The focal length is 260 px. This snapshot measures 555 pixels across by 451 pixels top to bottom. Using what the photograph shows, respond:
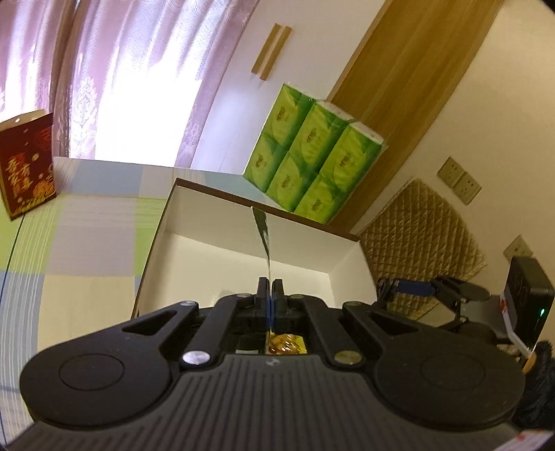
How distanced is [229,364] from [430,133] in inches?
39.75

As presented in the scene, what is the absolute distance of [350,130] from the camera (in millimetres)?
460

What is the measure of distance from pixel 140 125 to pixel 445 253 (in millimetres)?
1474

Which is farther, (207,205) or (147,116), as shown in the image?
(147,116)

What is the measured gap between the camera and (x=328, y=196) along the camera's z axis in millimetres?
545

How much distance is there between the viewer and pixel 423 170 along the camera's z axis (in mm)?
822

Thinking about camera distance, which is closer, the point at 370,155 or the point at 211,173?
the point at 370,155

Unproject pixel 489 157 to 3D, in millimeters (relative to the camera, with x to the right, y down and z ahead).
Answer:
(713, -208, 601)

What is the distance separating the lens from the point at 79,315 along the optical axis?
24.5 centimetres

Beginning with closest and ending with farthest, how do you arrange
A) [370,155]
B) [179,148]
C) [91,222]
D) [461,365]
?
[461,365] < [91,222] < [370,155] < [179,148]

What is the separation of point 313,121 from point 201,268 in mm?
351

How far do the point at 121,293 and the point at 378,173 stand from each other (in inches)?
33.86

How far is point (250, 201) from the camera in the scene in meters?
0.382

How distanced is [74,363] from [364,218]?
1077 millimetres

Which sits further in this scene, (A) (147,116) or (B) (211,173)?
(A) (147,116)

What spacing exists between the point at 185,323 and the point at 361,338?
58 millimetres

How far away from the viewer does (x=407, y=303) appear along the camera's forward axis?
2.521 feet

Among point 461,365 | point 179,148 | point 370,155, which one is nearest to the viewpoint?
point 461,365

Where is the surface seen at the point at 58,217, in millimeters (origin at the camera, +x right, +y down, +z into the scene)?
(-347, -6, 313)

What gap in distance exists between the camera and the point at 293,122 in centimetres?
51.4

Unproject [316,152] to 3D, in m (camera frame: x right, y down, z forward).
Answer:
(0.091, -0.141, 0.516)

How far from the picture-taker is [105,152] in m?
1.197

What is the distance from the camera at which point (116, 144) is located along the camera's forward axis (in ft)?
3.910
